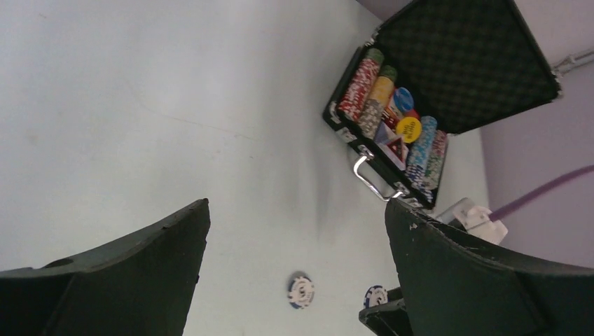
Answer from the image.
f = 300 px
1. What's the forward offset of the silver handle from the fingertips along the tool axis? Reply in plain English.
Around 10.2 inches forward.
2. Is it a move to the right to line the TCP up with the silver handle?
Yep.
